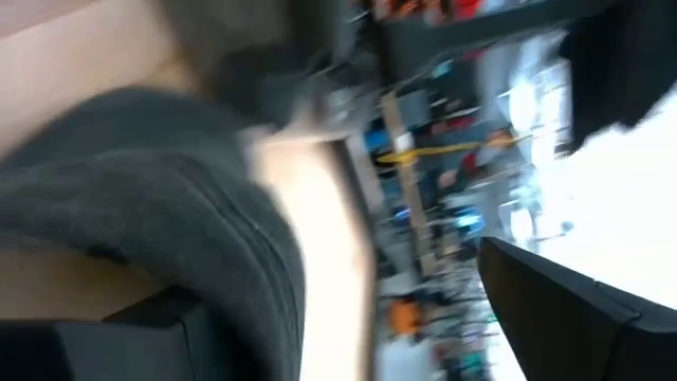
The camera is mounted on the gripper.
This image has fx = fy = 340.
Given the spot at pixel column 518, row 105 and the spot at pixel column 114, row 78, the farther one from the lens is the spot at pixel column 518, row 105.
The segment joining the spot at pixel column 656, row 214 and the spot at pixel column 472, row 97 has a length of 2.41 meters.
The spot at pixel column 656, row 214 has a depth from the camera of 3.29 meters.
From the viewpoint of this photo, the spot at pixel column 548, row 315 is 0.07 meters away.
